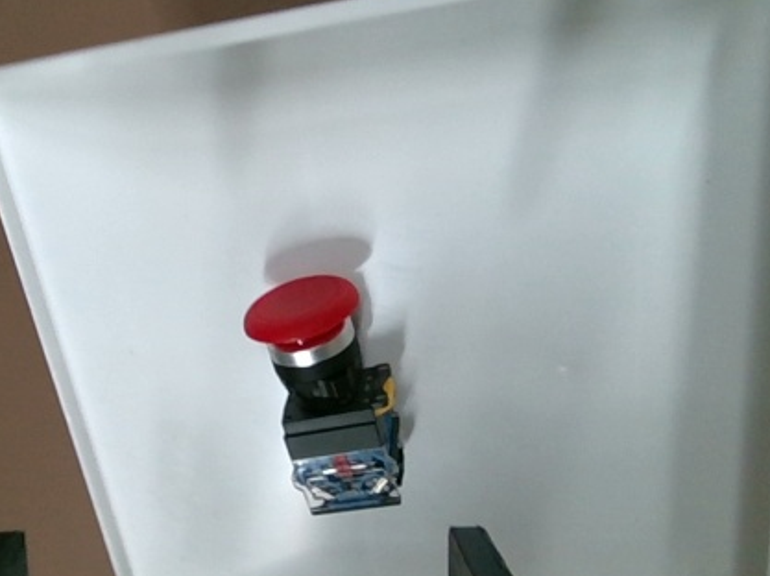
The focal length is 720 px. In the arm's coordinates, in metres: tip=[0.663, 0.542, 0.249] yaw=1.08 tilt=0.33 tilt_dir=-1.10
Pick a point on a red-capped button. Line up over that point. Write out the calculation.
Red-capped button: pixel (307, 311)
Where the gripper would land: (291, 383)
Error right in the picture ≈ 0.004 m
Error up in the picture ≈ 0.024 m
Picture right, in the arm's axes = (cos(yaw), sin(yaw)) = (cos(1.08), sin(1.08)) = (0.471, 0.882)
Picture up, in the arm's axes = (-sin(yaw), cos(yaw)) = (-0.882, 0.471)
Move = error right × picture right + error up × picture up = 0.004 × (0.471, 0.882) + 0.024 × (-0.882, 0.471) = (-0.019, 0.015) m
New position = tip + move = (0.663, 0.542) + (-0.019, 0.015) = (0.644, 0.557) m
Distance to move = √((-0.019)² + 0.015²) = 0.024 m
Lined up before the move (within 0.02 m)? 0.024 ≥ 0.02, so no
